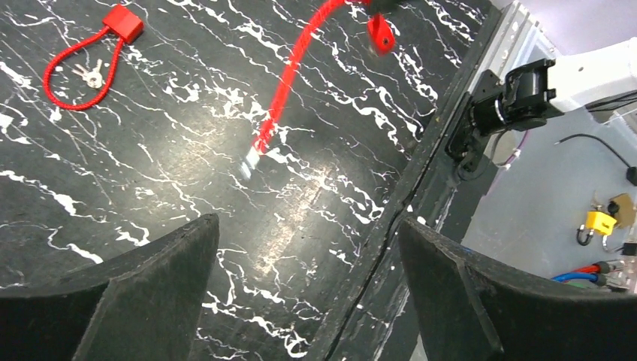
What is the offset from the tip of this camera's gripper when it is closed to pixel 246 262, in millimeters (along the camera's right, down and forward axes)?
(-84, 83, 270)

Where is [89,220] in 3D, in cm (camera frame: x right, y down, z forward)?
(-25.3, 4.2, 36.4)

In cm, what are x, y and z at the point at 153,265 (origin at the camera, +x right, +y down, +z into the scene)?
(-4.4, 2.2, 8.9)

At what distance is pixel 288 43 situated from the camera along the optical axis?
1.565ft

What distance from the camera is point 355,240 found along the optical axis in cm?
47.8

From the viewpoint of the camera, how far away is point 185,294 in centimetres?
11.1

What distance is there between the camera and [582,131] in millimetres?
695

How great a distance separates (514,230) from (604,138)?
0.36m

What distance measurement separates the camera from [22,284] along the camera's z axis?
0.34m

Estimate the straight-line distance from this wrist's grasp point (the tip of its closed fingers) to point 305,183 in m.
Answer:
0.31

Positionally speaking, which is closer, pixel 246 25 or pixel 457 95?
pixel 246 25

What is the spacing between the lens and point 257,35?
461mm

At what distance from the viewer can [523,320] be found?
62 millimetres

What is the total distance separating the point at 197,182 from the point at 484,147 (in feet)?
1.61

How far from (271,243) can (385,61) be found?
0.35 m

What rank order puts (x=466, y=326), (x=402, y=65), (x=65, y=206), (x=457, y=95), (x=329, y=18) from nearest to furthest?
(x=466, y=326) → (x=65, y=206) → (x=329, y=18) → (x=402, y=65) → (x=457, y=95)

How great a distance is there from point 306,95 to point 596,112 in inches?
26.62

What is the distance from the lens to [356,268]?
475mm

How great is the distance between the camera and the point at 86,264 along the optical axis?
35.8 cm

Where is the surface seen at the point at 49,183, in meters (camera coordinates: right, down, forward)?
(-0.291, 0.000, 0.355)

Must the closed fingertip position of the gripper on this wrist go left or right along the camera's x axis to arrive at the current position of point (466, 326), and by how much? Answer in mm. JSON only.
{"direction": "right", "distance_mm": 42}

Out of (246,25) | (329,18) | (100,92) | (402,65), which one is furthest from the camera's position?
(402,65)

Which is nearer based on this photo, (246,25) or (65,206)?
(65,206)

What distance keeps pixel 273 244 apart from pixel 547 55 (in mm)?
704

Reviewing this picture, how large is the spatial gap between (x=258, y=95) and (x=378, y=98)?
0.19m

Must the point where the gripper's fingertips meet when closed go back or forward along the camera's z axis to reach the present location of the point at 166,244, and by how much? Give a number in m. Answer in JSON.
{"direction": "back", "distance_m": 0.045}

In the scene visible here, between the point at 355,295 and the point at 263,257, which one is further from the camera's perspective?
the point at 355,295
